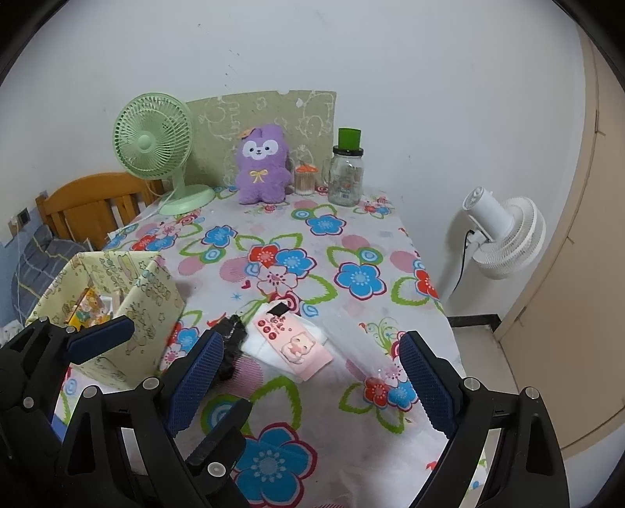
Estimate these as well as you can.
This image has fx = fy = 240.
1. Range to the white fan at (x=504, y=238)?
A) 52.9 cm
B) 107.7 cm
A
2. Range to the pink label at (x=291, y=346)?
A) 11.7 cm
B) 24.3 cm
B
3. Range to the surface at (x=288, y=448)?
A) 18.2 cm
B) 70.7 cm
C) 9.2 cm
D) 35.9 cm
A
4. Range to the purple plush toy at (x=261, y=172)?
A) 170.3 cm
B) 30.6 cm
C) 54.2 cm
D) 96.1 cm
C
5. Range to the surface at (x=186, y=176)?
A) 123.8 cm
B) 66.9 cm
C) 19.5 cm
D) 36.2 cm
B
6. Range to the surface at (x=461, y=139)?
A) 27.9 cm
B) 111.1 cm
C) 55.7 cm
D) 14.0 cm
C
